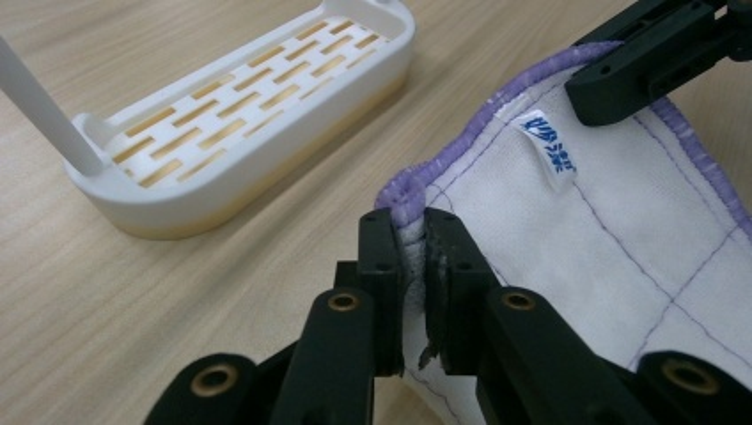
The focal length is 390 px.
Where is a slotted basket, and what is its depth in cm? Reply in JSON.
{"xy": [171, 163], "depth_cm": 14.6}
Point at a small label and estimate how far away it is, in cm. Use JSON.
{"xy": [534, 124], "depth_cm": 11.5}
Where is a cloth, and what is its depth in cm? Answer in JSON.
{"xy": [603, 216], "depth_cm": 12.4}
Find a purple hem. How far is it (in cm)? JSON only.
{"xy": [399, 197], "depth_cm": 11.6}
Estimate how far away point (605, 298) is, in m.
0.113
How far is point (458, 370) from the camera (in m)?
0.076
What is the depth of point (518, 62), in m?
0.219
